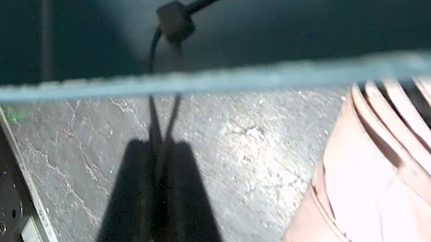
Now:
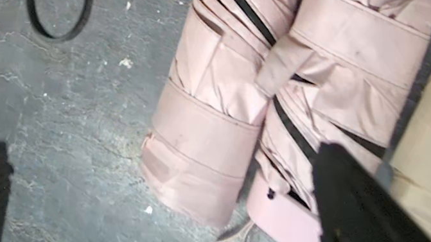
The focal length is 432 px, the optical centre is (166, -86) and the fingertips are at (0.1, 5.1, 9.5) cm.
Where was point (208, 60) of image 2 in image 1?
[375, 194]
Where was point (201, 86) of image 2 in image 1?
[361, 229]
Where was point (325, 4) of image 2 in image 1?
out of view
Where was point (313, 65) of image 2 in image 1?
out of view
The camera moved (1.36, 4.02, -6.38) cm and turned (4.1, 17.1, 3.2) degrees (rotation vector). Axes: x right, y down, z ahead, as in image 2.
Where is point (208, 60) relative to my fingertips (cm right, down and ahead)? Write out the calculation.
Match in image 1: (375, 194)
Lens distortion: small
Without the rotation = (375, 194) rotated by (-4.1, -17.1, -3.2) degrees = (253, 201)
Disparity in y = 201 - 60 = 141 px
Pixels from centre = 201 - (-86) = 287 px
Depth = (focal length · move down - pixels from centre · move ahead) / disparity = (432 · 4.02 - 287 · (-6.38)) / 141 = (1736.64 - (-1831.06)) / 141 = 3567.7 / 141 = 25.3 cm
Right of the camera ≈ 2.5 cm
Down from the camera ≈ 8.0 cm
Offset = (right, down, depth) - fingertips = (2.5, 8.0, 25.3) - (0.1, 5.1, 9.5) = (2.4, 2.9, 15.8) cm
If I closed now, would that point be between the fingertips? no
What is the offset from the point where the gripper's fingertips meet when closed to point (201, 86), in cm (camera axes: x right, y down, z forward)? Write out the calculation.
Match in image 1: (361, 229)
Lens distortion: small
Without the rotation = (361, 229) rotated by (-4.1, -17.1, -3.2) degrees = (244, 240)
Disparity in y = 240 - 86 = 154 px
Pixels from centre = 240 - (-86) = 326 px
Depth = (focal length · move down - pixels from centre · move ahead) / disparity = (432 · 4.02 - 326 · (-6.38)) / 154 = (1736.64 - (-2079.88)) / 154 = 3816.52 / 154 = 24.8 cm
Right of the camera ≈ 2.0 cm
Down from the camera ≈ 9.3 cm
Offset = (right, down, depth) - fingertips = (2.0, 9.3, 24.8) - (0.1, 5.1, 9.5) = (1.9, 4.2, 15.3) cm
If I closed now, would that point be between the fingertips? no
